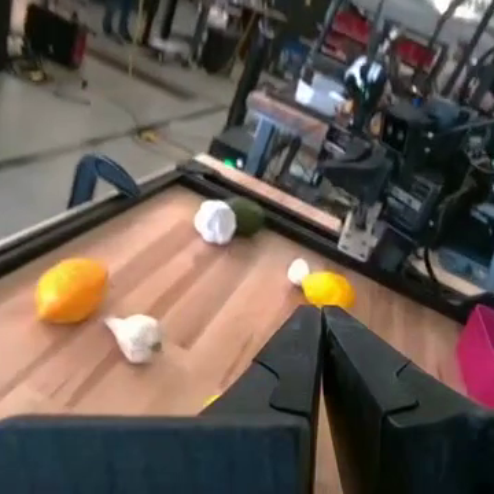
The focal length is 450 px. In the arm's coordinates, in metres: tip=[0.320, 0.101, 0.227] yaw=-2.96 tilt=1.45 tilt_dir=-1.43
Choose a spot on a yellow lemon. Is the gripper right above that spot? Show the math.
Yellow lemon: pixel (70, 288)
Where the gripper would land: below the picture
Gap right in the picture ≈ -0.134 m
Gap up in the picture ≈ 0.231 m
Picture right, in the arm's axes = (cos(yaw), sin(yaw)) = (cos(-2.96), sin(-2.96)) = (-0.984, -0.181)
Picture up, in the arm's axes = (-sin(yaw), cos(yaw)) = (0.181, -0.984)
Move = gap right × picture right + gap up × picture up = -0.134 × (-0.984, -0.181) + 0.231 × (0.181, -0.984) = (0.174, -0.203) m
New position = tip + move = (0.320, 0.101) + (0.174, -0.203) = (0.494, -0.102) m
Distance to move = √(0.174² + (-0.203)²) = 0.267 m
Lined up (within 0.02 m)? 0.267 ≥ 0.02, so no
